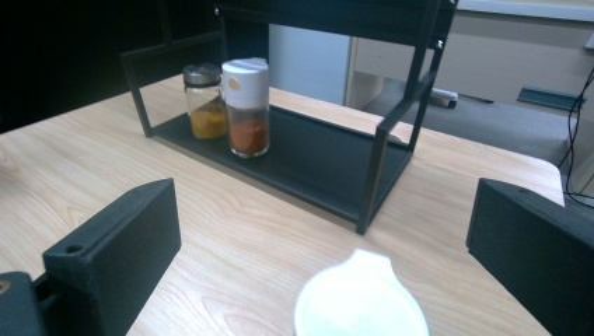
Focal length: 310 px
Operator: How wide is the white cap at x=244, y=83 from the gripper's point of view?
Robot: Roughly 61 mm.
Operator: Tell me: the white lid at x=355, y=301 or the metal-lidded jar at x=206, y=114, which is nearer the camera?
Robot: The white lid.
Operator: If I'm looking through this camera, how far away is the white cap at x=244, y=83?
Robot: Roughly 395 mm.
